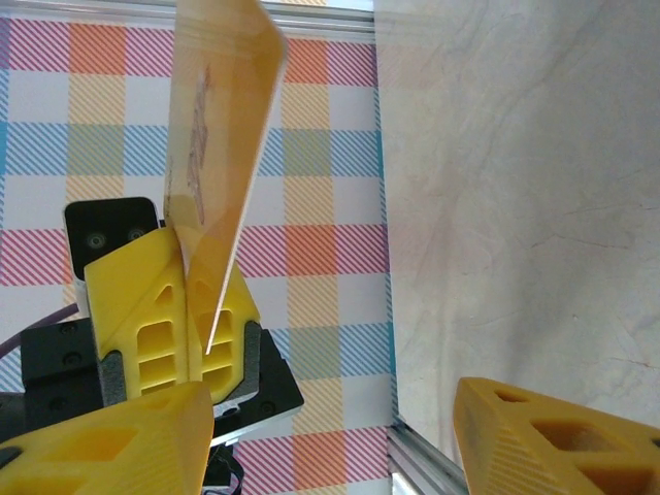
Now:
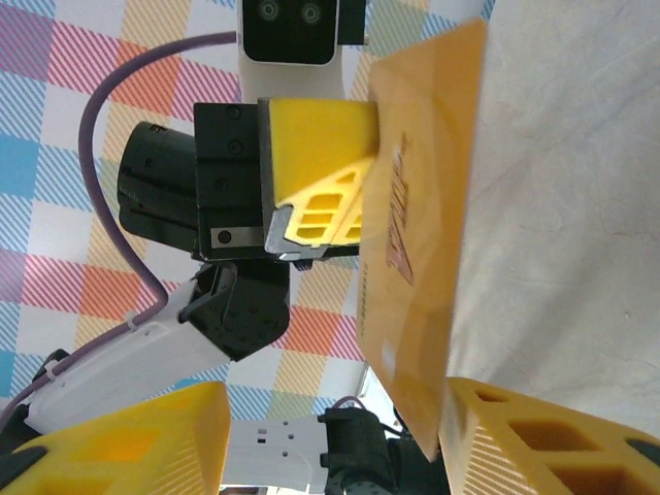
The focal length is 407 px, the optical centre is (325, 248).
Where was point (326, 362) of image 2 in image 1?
[346, 489]
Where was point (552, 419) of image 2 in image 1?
on the gripper
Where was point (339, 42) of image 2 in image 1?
moved
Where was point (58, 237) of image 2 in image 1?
hidden
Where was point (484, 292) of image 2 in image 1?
[458, 351]
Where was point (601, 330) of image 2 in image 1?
[563, 342]
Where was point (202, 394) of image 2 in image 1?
on the gripper
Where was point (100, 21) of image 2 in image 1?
[44, 218]
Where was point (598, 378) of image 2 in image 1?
[583, 395]
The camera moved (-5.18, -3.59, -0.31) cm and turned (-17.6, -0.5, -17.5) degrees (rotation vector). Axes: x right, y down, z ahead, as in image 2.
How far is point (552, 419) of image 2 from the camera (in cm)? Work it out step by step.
In image 1: it moves with the camera, so can't triangulate
Depth by eye ≈ 7.0 cm
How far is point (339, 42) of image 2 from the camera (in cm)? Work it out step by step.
In image 1: it moved, so can't triangulate
Depth by eye ≈ 18.0 cm
